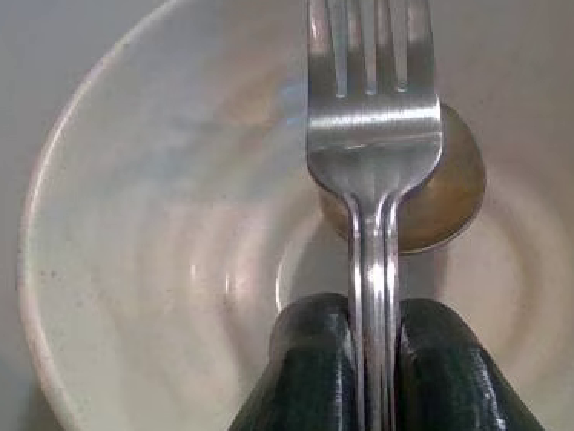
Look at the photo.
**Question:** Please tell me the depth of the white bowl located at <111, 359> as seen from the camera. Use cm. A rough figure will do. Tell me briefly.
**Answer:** Approximately 13 cm.

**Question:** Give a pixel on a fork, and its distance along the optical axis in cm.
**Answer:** <370, 95>, 12 cm

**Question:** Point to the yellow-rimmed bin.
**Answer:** I can't answer that: there isn't a yellow-rimmed bin in the photo.

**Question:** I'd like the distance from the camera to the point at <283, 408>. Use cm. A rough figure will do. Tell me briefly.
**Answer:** About 7 cm from the camera.

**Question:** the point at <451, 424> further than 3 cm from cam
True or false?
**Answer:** true

